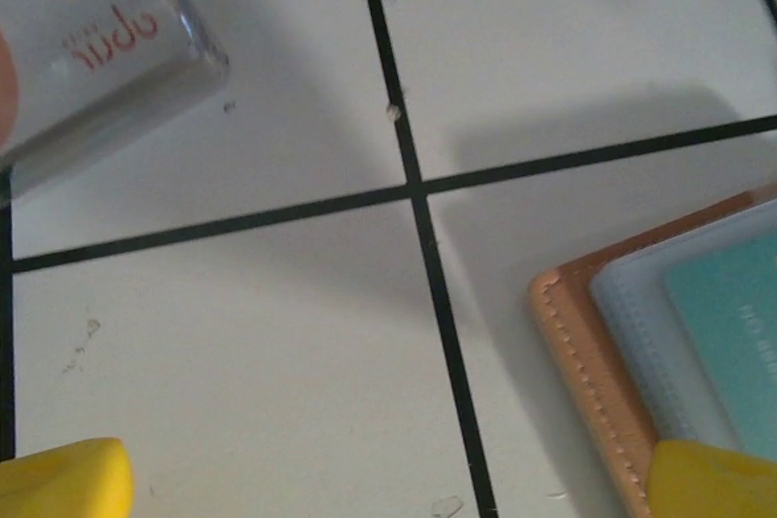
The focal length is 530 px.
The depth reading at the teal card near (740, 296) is 10 cm.
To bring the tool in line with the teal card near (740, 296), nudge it right.
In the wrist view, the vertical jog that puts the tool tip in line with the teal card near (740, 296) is 2 cm up.
